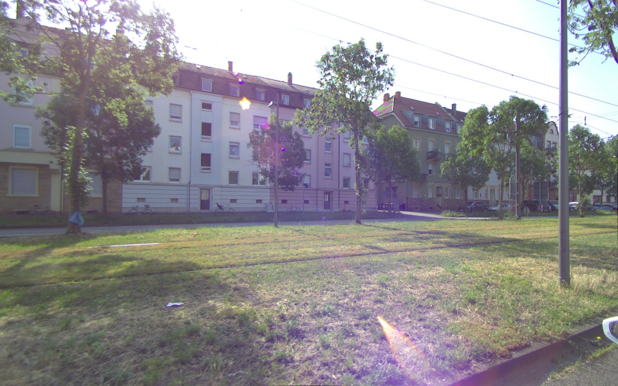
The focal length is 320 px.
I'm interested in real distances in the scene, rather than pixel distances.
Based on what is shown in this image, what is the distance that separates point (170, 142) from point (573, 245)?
36.7 metres

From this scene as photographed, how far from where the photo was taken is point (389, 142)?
3308 cm

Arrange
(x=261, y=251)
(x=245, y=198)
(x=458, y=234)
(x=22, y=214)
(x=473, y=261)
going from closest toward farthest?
(x=473, y=261)
(x=261, y=251)
(x=458, y=234)
(x=22, y=214)
(x=245, y=198)

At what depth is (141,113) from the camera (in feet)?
69.8

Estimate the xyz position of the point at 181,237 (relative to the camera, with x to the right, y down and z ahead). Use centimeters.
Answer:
(-426, 133, 1041)

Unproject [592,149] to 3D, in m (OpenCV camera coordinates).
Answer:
(25.89, -4.07, 29.20)

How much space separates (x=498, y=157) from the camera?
72.7 ft

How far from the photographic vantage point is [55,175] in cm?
2717

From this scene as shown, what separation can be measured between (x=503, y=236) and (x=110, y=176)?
26121 mm

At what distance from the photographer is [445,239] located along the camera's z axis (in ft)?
32.6

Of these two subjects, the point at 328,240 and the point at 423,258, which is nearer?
the point at 423,258

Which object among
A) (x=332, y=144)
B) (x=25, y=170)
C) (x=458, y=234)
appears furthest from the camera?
(x=332, y=144)

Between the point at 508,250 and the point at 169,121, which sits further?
the point at 169,121

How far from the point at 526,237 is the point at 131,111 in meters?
22.2

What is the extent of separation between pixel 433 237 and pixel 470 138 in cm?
1760

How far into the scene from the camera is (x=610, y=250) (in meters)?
7.48

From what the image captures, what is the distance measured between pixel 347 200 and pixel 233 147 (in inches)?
637

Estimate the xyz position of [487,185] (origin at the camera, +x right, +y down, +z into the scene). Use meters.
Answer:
(31.89, -1.80, 57.34)

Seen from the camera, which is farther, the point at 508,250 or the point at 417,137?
the point at 417,137

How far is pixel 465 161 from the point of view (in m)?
38.0

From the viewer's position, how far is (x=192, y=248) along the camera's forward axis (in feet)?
26.7

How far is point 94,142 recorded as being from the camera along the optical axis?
1897cm

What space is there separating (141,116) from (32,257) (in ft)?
52.5
